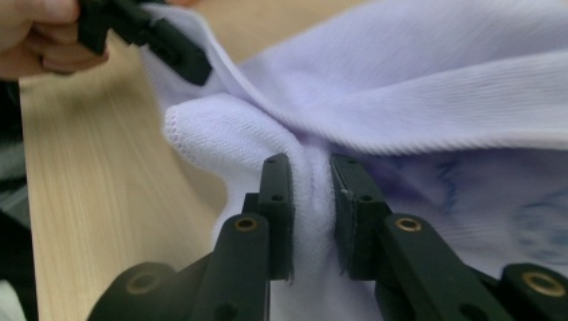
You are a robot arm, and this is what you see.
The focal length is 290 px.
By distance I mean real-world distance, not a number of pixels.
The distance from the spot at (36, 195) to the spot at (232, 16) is 8.8 inches.
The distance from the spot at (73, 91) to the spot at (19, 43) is 3.4 inches.
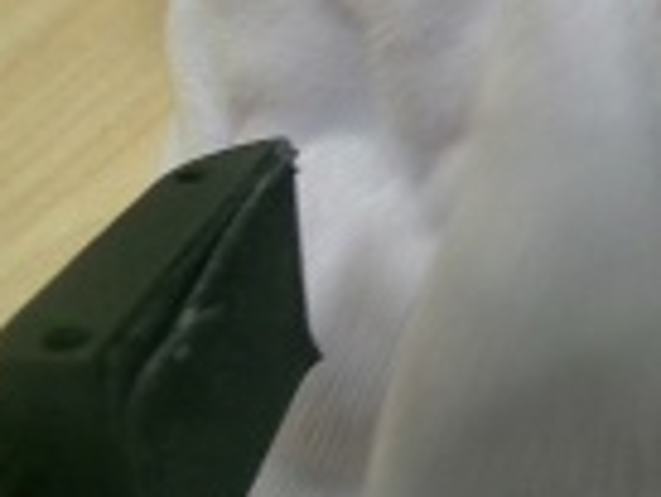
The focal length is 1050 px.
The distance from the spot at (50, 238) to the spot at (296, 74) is 1.9 inches.
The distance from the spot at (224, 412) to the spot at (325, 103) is 4.0 inches.
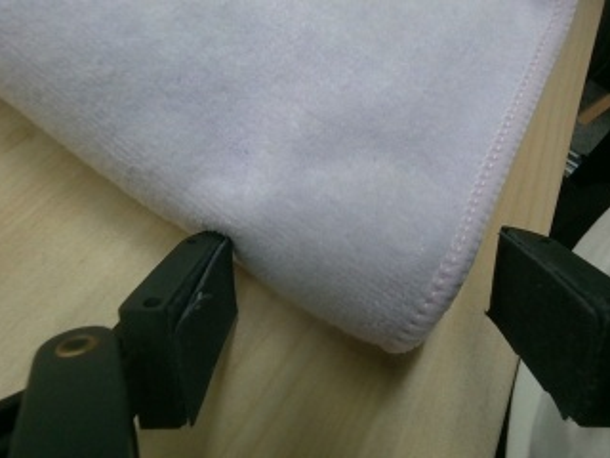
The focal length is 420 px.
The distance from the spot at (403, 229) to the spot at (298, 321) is 2.0 inches.
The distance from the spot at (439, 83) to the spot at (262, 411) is 4.2 inches.
